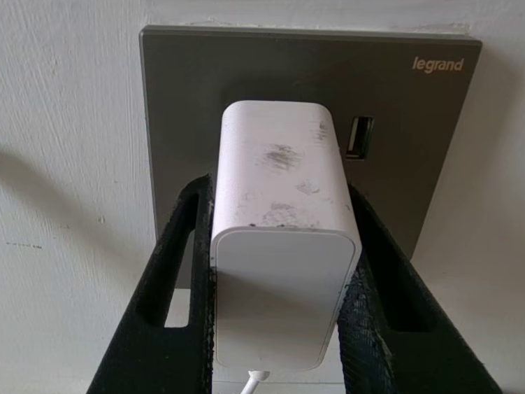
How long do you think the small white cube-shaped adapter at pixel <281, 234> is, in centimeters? roughly 7.2 centimeters
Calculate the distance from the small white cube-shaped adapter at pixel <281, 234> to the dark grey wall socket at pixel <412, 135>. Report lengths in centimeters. roughly 6.3 centimeters
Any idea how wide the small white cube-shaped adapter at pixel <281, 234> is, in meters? roughly 0.030 meters
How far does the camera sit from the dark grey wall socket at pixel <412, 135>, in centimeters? roughly 12.9 centimeters
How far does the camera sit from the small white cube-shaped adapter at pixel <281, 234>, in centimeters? roughly 9.0 centimeters
